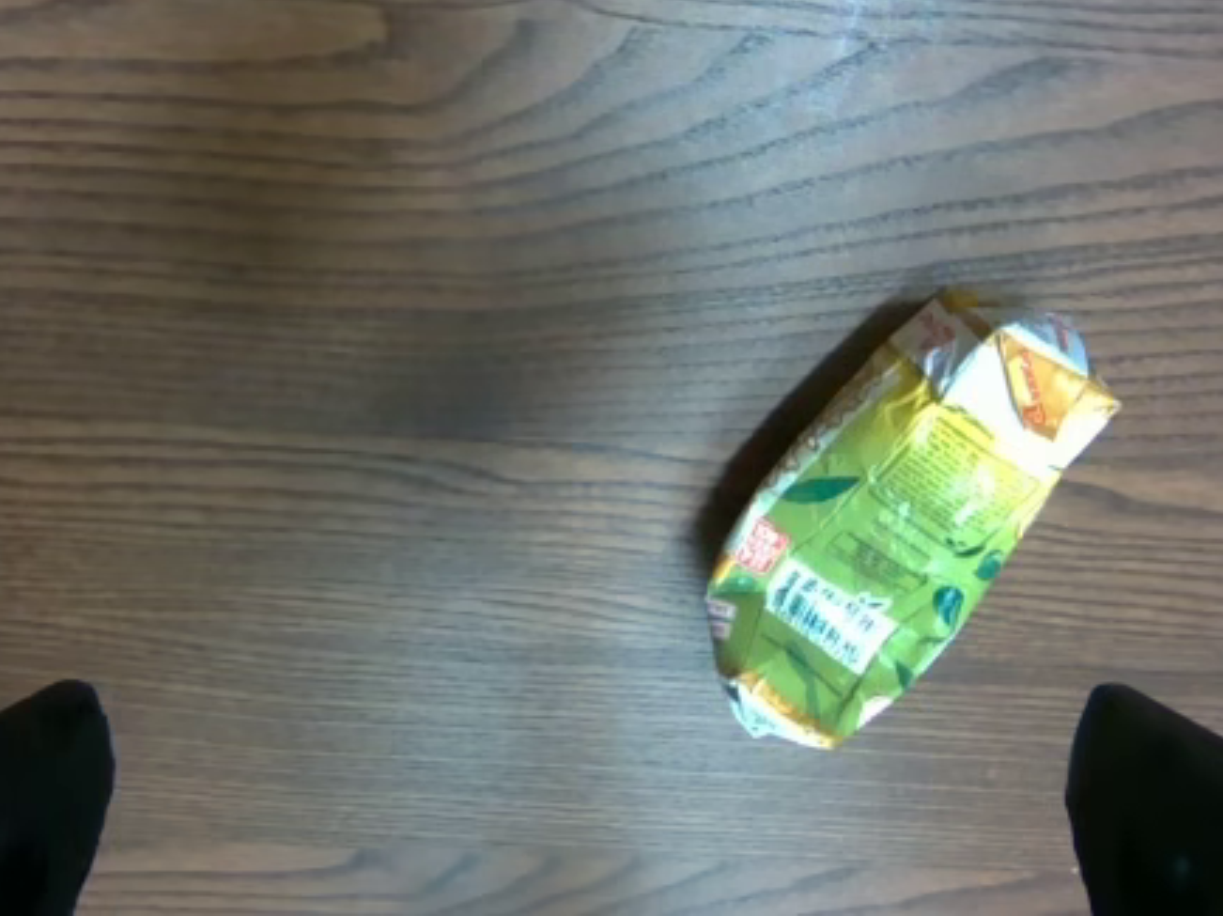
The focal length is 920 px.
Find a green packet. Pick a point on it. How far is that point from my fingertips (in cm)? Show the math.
Where the fingertips would meet: at (567, 736), depth ≈ 9.5 cm
Green packet: at (900, 497), depth ≈ 24.3 cm
Ahead = object depth − fingertip depth = 24.3 − 9.5 = 14.8 cm
Right of the fingertips ≈ 8.7 cm
Down from the fingertips ≈ -1.1 cm
Straight-line distance = √(ahead² + right² + down²) = √(14.8² + 8.7² + (-1.1)²) = 17.2 cm
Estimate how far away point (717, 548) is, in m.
0.298
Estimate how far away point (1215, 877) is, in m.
0.070
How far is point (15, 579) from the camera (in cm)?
30.2
